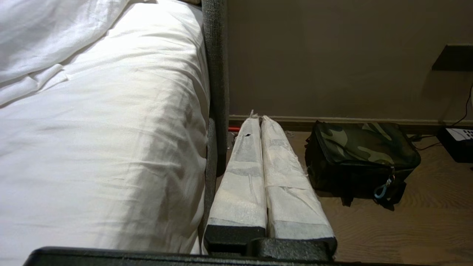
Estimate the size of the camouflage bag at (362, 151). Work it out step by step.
True size ≈ 26.2 cm
Endpoints: (358, 197), (365, 123)
Size in pixels = √((365 - 358)² + (197 - 123)²) = 74 px
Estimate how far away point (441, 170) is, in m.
0.92
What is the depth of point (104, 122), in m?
0.27
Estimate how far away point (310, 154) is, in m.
0.90
